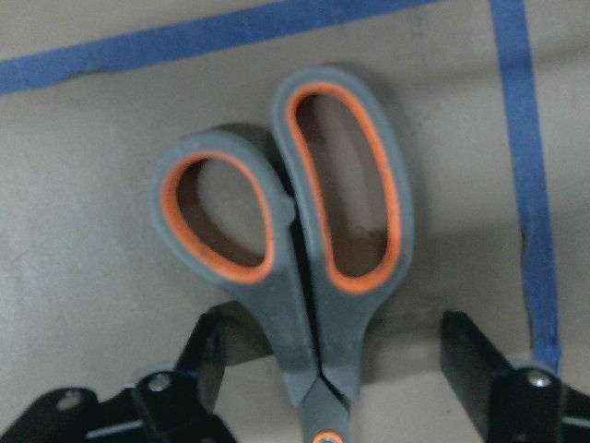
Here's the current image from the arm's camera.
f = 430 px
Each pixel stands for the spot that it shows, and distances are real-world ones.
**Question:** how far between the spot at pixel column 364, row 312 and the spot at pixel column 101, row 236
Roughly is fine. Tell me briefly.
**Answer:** Close to 10 cm.

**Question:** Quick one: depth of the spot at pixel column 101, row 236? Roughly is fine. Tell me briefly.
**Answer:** Roughly 15 cm.

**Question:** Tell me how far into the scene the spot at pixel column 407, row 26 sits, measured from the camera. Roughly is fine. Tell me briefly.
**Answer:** 14 cm or so.

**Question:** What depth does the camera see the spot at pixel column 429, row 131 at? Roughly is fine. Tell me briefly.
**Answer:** 15 cm from the camera.

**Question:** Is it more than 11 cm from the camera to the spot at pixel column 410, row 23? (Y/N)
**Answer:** Y

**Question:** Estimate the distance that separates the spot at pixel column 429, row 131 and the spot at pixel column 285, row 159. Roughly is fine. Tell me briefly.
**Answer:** Around 5 cm, point to point.

